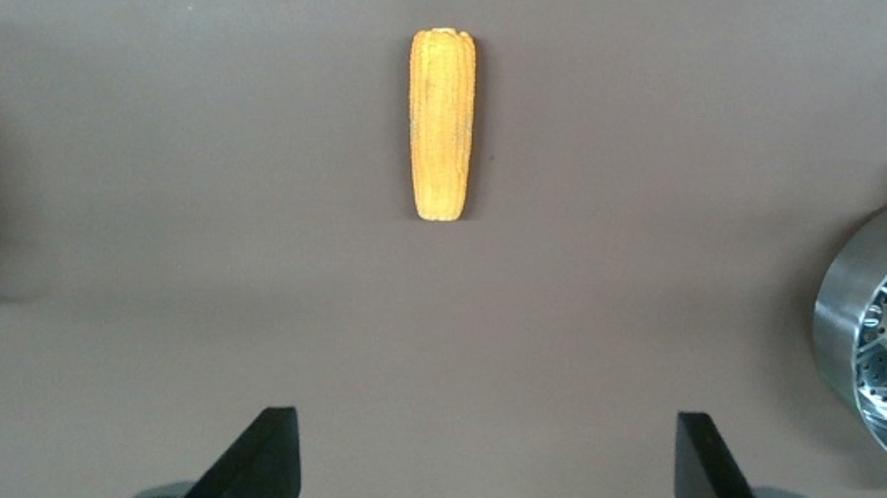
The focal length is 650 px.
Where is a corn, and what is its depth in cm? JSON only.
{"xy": [444, 53], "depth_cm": 49.4}
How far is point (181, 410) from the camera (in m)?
0.601
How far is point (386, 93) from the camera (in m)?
0.543
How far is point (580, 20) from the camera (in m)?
0.532
